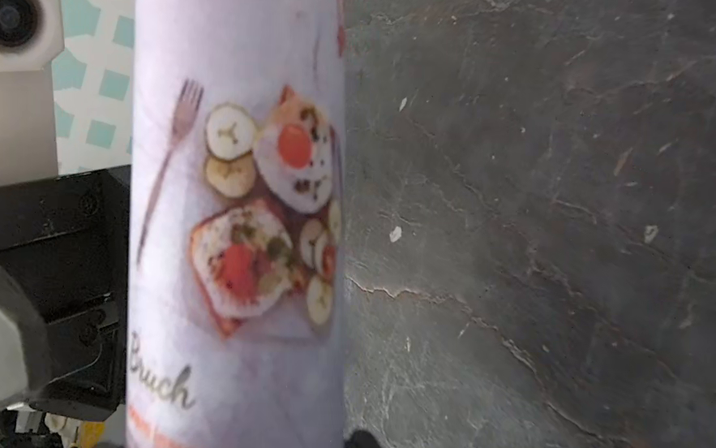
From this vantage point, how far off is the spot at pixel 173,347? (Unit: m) 0.081m
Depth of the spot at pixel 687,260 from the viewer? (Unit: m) 0.170m
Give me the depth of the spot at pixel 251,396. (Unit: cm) 8.2cm
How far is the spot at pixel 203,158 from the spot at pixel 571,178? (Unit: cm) 15.1cm
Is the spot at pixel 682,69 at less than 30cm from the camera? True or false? True
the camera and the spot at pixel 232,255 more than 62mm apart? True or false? True
